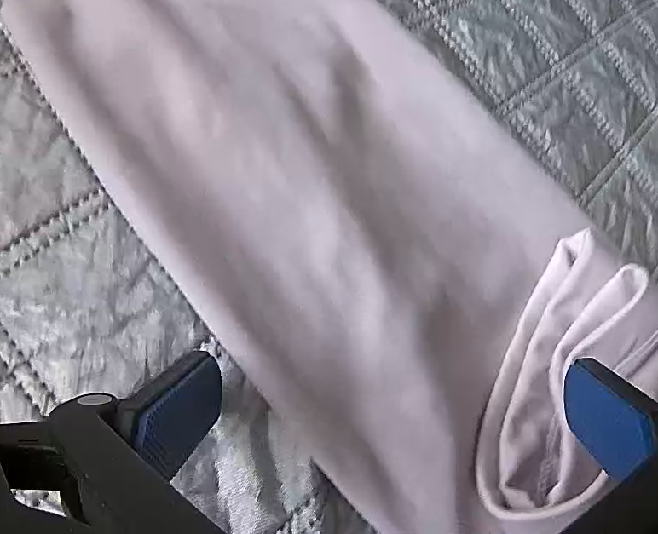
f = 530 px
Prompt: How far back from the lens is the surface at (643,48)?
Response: 30 cm.

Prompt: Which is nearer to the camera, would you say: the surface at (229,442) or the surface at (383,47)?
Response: The surface at (229,442).

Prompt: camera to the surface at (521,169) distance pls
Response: 21 cm.

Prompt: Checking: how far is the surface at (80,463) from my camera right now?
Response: 8 cm.

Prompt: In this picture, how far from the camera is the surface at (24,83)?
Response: 15 cm.

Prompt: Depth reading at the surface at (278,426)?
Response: 16 cm.

